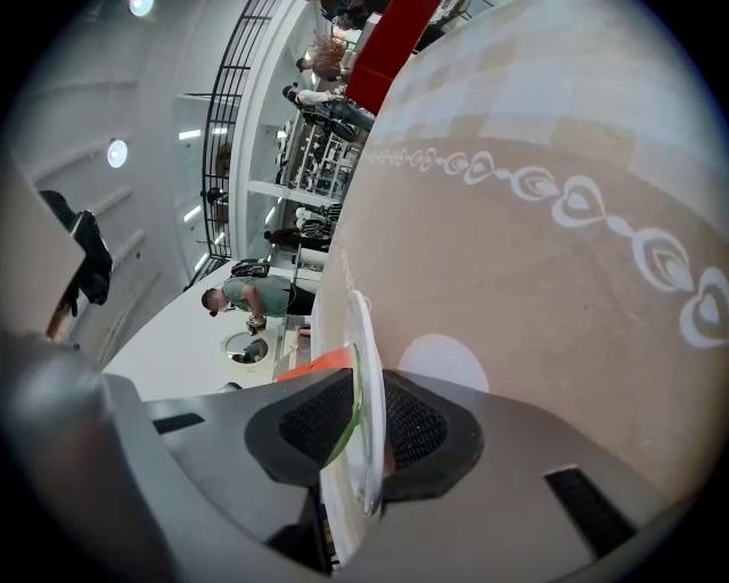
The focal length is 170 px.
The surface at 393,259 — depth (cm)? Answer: 13.3 cm
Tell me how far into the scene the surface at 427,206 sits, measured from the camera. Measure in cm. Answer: 10.4 cm
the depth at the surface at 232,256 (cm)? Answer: 431.3 cm
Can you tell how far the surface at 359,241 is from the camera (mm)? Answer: 209 mm
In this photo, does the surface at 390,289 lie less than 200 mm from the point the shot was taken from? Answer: Yes
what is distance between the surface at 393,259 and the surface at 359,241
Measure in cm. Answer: 8.8 cm
